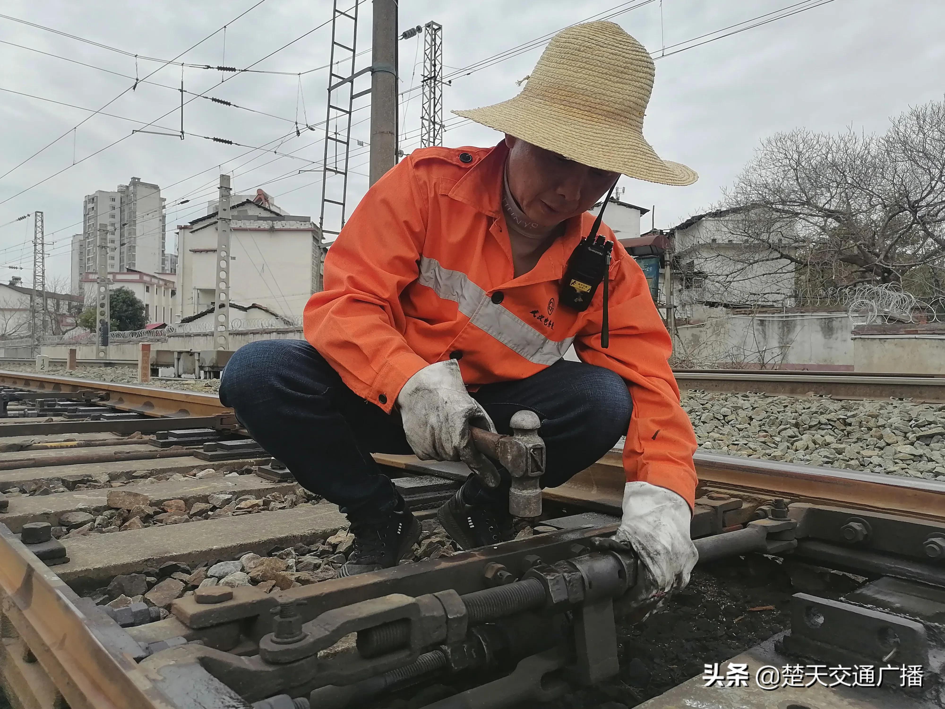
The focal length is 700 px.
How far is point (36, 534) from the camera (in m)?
1.955
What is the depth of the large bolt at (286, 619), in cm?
104.4
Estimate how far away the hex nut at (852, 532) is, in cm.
188.4
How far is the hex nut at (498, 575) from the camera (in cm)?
145.8
